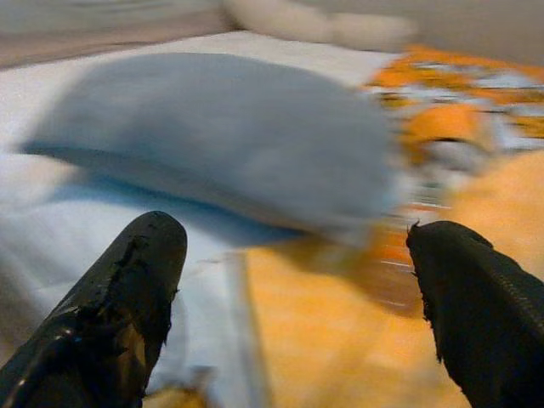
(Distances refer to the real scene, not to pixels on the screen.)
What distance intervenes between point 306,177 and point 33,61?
3.135 ft

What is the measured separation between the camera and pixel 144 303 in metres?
0.071

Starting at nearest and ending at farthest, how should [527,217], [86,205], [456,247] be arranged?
1. [456,247]
2. [527,217]
3. [86,205]

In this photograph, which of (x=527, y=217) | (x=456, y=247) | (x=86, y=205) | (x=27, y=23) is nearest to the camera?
(x=456, y=247)

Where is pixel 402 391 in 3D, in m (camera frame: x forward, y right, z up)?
(0.230, 0.087, -0.128)

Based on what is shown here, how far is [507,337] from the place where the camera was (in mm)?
63

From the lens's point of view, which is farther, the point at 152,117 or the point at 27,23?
the point at 27,23

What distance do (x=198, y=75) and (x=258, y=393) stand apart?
29.6cm

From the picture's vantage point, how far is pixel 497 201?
338mm

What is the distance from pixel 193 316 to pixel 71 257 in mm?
174

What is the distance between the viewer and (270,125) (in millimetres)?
313

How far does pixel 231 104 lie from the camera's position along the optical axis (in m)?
0.327

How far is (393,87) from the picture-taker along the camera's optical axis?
0.824 metres

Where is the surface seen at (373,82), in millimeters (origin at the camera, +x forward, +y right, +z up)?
(853, 250, 289)

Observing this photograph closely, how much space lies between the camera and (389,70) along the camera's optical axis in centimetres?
94.6

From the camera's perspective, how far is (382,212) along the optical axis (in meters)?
0.322

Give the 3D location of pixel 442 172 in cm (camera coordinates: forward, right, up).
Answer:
(45.5, 22.4, 3.6)

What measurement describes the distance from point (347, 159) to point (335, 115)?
5.6cm

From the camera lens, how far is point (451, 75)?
0.927 m

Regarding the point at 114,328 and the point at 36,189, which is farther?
the point at 36,189

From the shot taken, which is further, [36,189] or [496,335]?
[36,189]
